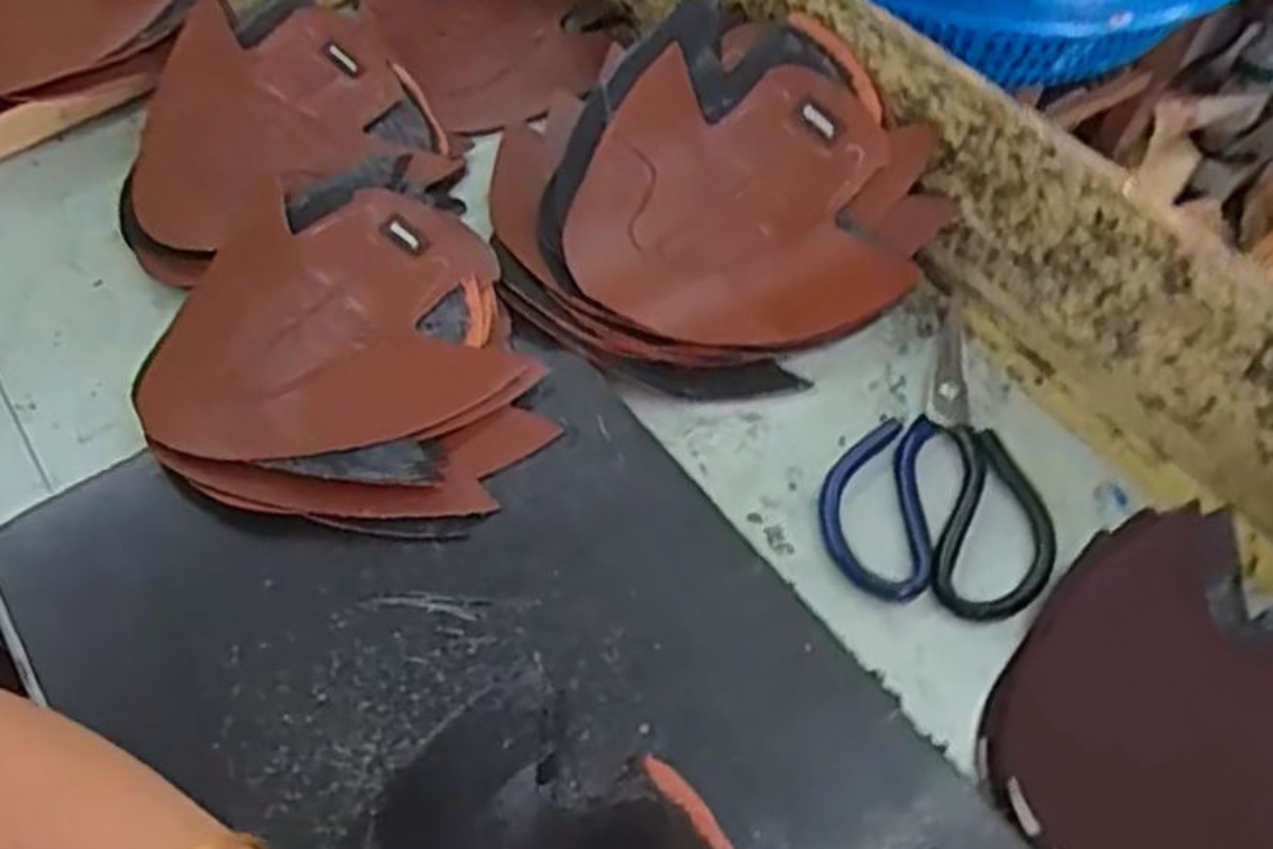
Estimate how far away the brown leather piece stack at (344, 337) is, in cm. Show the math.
Edges: (139, 375), (546, 375)
Physical size ≈ 20.5 cm
Size in pixels = 546 − 139 = 407 px
Focal length ≈ 1030 px
Distance from the camera = focal length × physical size / size in pixels = 1030 × 20.5 / 407 = 51.9 cm
